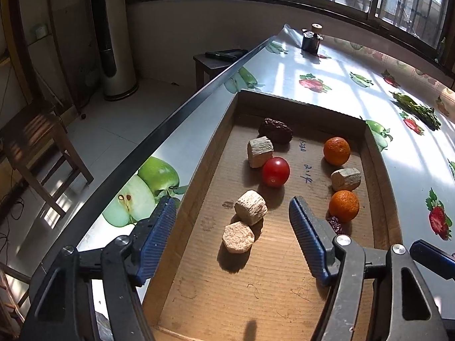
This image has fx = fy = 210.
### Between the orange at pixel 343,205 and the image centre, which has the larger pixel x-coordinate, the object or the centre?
The object

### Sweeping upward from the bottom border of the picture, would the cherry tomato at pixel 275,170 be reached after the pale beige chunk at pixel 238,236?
Yes

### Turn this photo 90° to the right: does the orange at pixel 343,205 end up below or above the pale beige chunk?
Below

